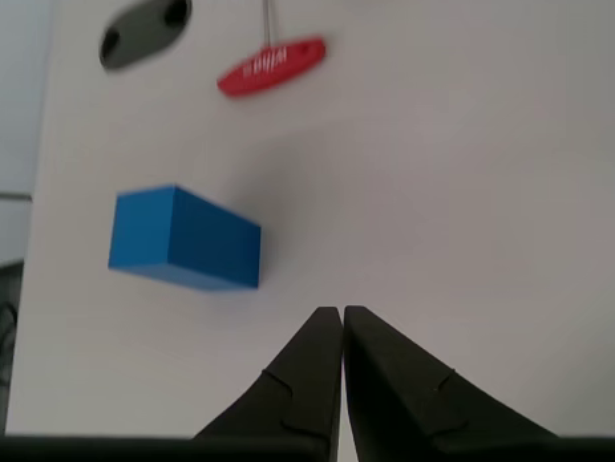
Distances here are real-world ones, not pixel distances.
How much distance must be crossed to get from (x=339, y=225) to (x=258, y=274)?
5.8cm

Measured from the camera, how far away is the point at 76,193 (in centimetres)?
41.7

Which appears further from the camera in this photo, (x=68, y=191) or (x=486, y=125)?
(x=68, y=191)

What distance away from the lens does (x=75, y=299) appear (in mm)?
385

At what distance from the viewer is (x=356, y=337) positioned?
87mm

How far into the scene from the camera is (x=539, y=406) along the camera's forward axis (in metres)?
0.23

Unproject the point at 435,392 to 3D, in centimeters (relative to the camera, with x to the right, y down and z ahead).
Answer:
(1.6, 2.1, 6.7)

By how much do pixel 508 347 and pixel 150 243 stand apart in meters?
0.18

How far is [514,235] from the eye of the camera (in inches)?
10.07

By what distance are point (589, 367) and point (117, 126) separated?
36.4cm

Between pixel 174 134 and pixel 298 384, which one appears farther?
pixel 174 134

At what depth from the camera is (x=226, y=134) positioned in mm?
359

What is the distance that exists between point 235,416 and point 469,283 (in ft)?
0.71

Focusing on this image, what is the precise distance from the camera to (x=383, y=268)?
28.2cm

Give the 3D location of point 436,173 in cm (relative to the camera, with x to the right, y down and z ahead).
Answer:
(6.9, -3.1, 28.3)

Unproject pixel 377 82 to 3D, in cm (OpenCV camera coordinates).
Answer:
(4.2, -8.9, 31.5)

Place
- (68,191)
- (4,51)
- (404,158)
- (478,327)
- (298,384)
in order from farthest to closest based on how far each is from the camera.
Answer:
(4,51) → (68,191) → (404,158) → (478,327) → (298,384)

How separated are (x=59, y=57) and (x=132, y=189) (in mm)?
192

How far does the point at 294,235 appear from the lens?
313 millimetres

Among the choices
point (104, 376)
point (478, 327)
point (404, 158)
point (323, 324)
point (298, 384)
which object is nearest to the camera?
point (298, 384)

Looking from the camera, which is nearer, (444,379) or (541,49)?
(444,379)

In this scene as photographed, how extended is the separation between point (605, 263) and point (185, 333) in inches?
9.36

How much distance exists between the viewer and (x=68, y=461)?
3.3 cm
